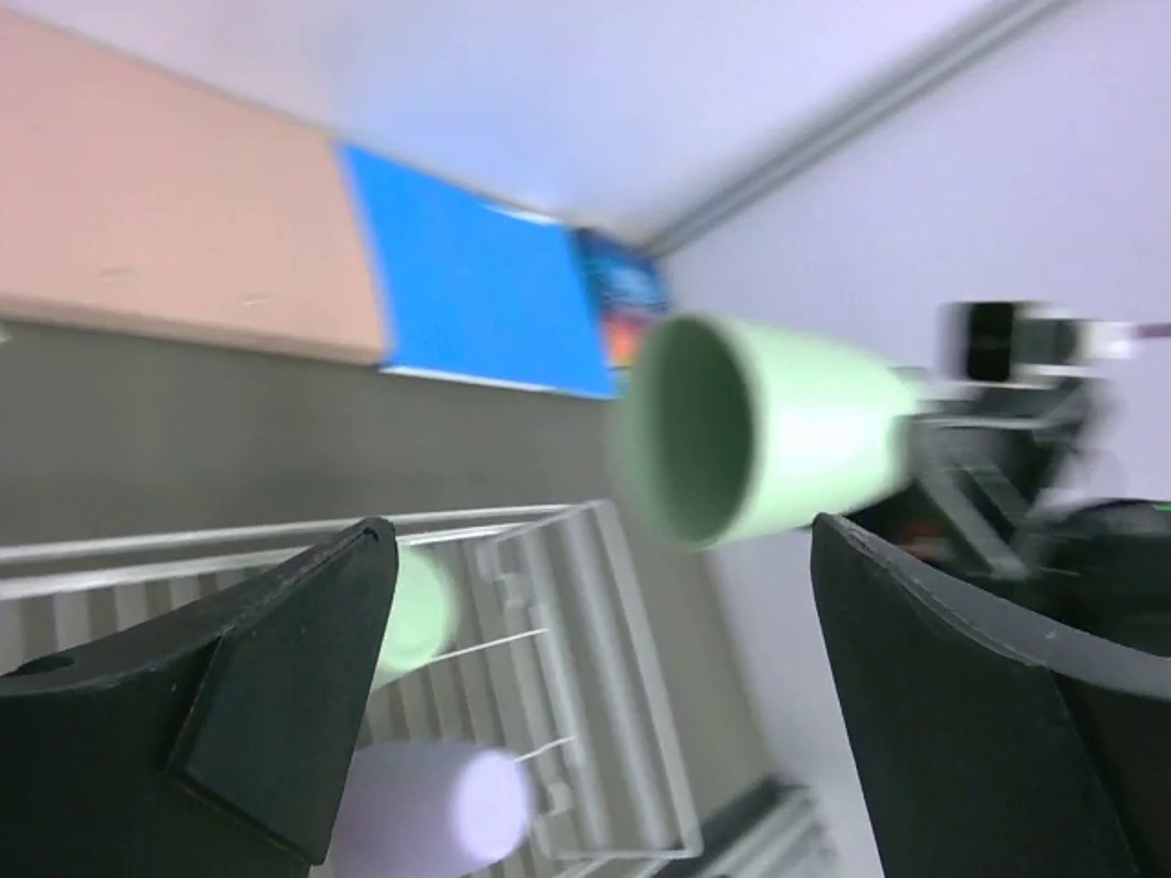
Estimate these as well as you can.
Query: Taking the rack located at <551, 675> as the fixed target, in which direction, right or left, must the green cup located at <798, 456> travel within the frame?
Result: Left.
Query: In screen terms, is the rack located at <551, 675> up or down from the green cup?
Result: Down.
Query: Which way, closer to the camera or farther from it, must the green cup be carried to arrive at the rack located at <551, 675>?
Result: Farther.
Query: Based on the image, is the green cup less than 0.15 m across?
Result: Yes.
